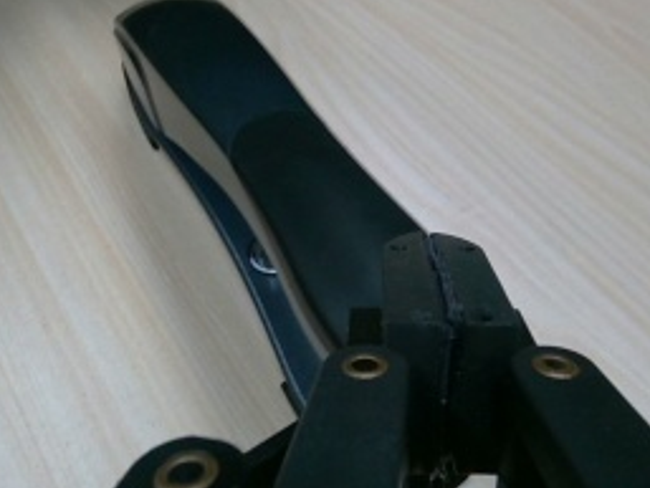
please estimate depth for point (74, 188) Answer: 25.9 cm
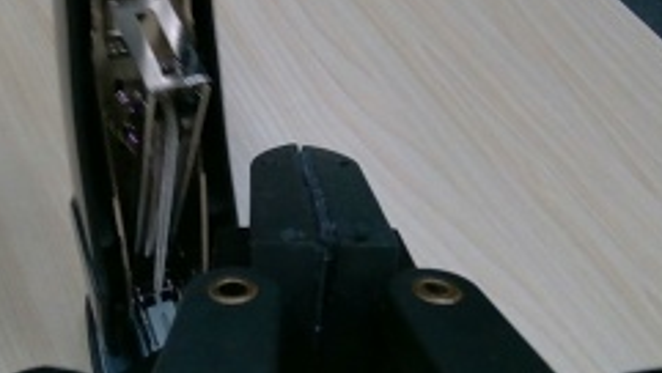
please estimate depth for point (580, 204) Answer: 34.4 cm
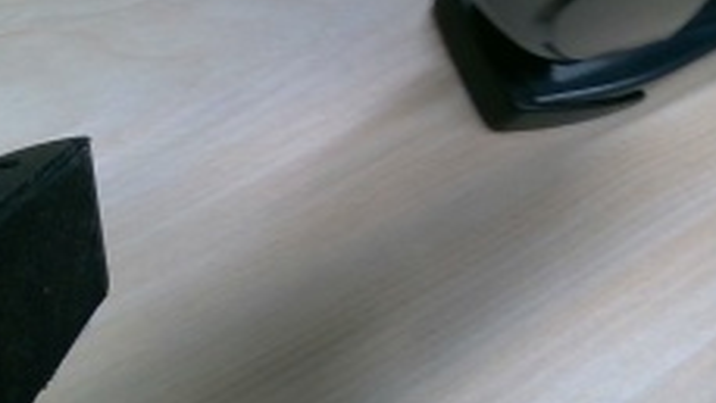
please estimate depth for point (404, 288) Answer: 16.8 cm
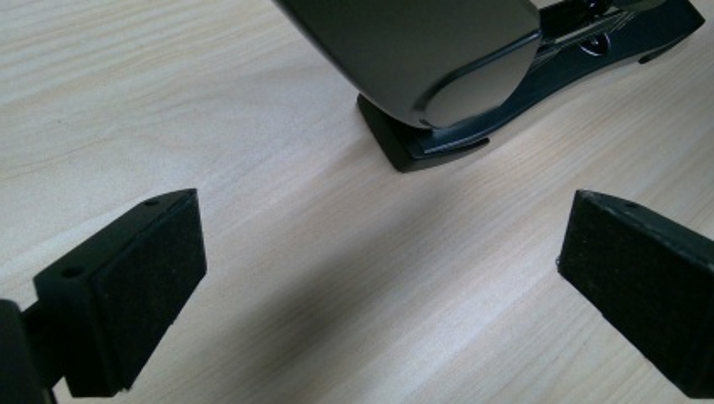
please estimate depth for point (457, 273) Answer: 16.0 cm
